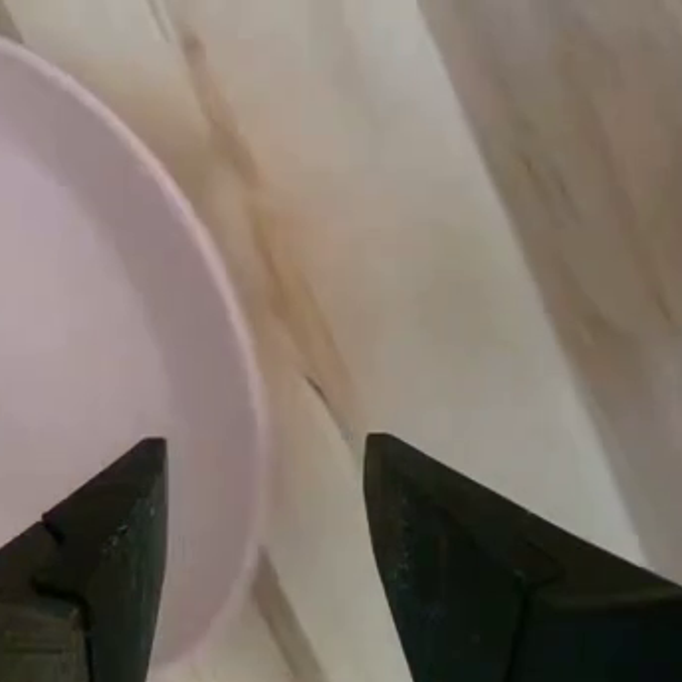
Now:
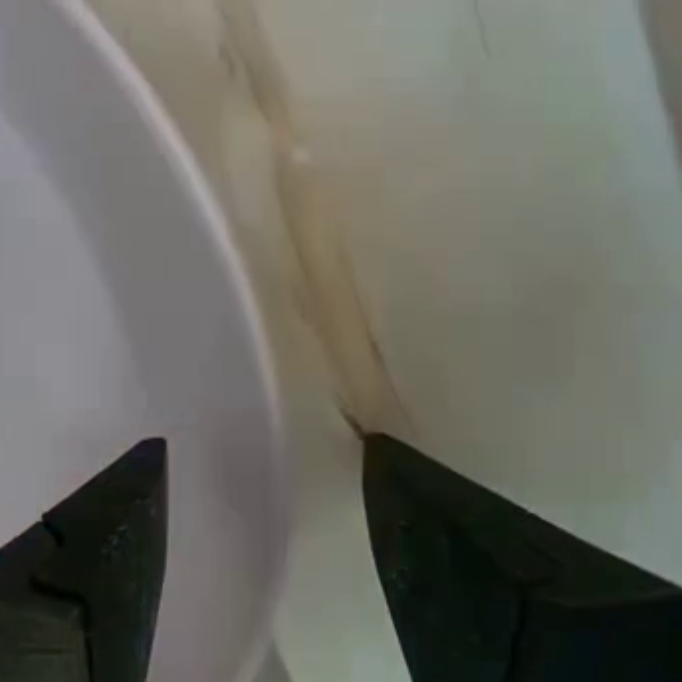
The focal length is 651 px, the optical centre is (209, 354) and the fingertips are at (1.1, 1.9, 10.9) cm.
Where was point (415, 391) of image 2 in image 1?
[358, 365]
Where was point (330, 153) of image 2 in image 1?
[285, 202]
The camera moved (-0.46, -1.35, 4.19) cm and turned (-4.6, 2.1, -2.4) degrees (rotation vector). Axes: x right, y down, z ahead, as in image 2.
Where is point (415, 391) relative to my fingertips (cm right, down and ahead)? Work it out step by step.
In image 1: (358, 365)
Lens distortion: small
Corrected for the turn = (358, 365) rotated by (4.6, -2.1, 2.4) degrees = (334, 319)
Shift in x = 334 - 415 = -81 px
Pixels from centre = 334 - 209 = 125 px
Depth = (focal length × move right - pixels from centre × move ahead) / shift = (651 × (-0.46) - 125 × 4.19) / (-81) = (-299.46 - 523.75) / (-81) = -823.21 / (-81) = 10.2 cm
Right of the camera = (x - centre x) × depth / focal length = (415 - 209) × 10.2 / 651 = 3.2 cm
Down from the camera = (y - centre y) × depth / focal length = (391 - 354) × 10.2 / 651 = 0.6 cm
From the fingertips = (right, down, depth) - fingertips = (3.2, 0.6, 10.2) - (1.1, 1.9, 10.9) = (2.1, -1.3, -0.7) cm
Between the fingers? maybe
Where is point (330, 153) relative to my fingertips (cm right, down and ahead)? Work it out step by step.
In image 1: (285, 202)
Lens distortion: small
Corrected for the turn = (285, 202) rotated by (4.6, -2.1, 2.4) degrees = (270, 149)
Shift in x = 270 - 330 = -60 px
Pixels from centre = 270 - 209 = 61 px
Depth = (focal length × move right - pixels from centre × move ahead) / shift = (651 × (-0.46) - 61 × 4.19) / (-60) = (-299.46 - 255.59) / (-60) = -555.05 / (-60) = 9.3 cm
Right of the camera = (x - centre x) × depth / focal length = (330 - 209) × 9.3 / 651 = 1.7 cm
Down from the camera = (y - centre y) × depth / focal length = (153 - 354) × 9.3 / 651 = -2.9 cm
From the fingertips = (right, down, depth) - fingertips = (1.7, -2.9, 9.3) - (1.1, 1.9, 10.9) = (0.6, -4.8, -1.6) cm
Between the fingers? no
